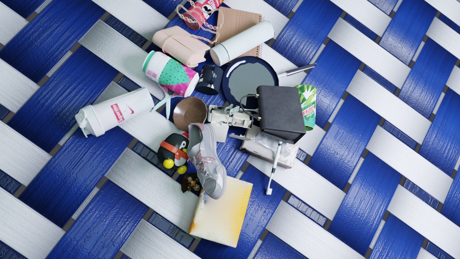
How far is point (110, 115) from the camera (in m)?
0.94
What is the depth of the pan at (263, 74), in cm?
113.5
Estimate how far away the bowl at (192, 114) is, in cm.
105.0
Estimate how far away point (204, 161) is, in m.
0.89
